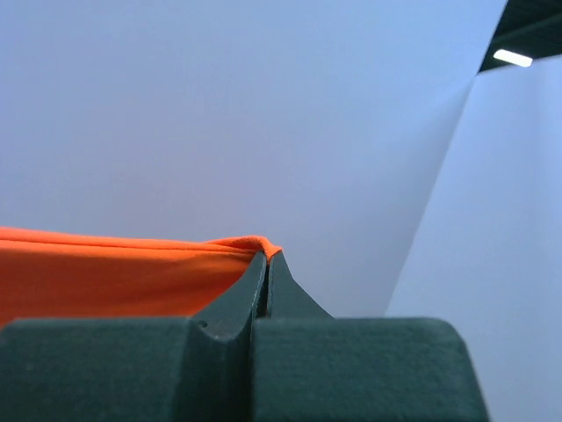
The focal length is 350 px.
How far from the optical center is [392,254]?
780 millimetres

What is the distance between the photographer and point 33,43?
64.7cm

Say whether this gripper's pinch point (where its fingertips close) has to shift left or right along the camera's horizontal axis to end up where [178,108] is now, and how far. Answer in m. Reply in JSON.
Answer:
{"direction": "left", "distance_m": 0.201}

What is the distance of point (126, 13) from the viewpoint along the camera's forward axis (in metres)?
0.64

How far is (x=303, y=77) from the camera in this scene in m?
0.68

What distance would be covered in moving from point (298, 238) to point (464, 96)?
0.45m

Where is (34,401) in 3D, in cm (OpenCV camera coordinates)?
(-2.1, 1.6, 3.0)

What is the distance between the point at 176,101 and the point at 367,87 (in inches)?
14.94

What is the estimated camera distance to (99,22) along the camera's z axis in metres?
0.64

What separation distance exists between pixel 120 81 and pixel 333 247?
55.0 centimetres

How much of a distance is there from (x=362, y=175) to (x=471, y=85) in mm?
277

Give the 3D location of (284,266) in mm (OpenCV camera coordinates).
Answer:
(1, 19, 126)

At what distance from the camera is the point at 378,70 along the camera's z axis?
2.226ft

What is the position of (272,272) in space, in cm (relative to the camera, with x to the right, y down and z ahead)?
(-0.3, 2.0, 11.6)

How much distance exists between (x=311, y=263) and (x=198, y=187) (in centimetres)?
29.8

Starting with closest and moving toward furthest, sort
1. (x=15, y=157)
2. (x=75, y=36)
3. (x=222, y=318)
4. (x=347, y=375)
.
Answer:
1. (x=347, y=375)
2. (x=222, y=318)
3. (x=75, y=36)
4. (x=15, y=157)

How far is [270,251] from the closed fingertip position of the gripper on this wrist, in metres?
0.005

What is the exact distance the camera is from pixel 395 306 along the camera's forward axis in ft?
2.50

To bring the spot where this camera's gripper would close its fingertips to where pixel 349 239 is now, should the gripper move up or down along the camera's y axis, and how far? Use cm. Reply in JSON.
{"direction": "down", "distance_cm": 3.8}

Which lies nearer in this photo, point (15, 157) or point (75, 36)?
point (75, 36)

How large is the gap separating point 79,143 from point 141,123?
0.14 m

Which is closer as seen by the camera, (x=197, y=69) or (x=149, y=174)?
(x=197, y=69)

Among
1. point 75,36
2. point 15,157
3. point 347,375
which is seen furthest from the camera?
point 15,157

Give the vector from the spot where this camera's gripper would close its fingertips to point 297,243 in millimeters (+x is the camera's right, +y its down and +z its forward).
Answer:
(37, 48, 619)

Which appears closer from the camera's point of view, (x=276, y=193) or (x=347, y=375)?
(x=347, y=375)

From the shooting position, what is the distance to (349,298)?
0.81 m
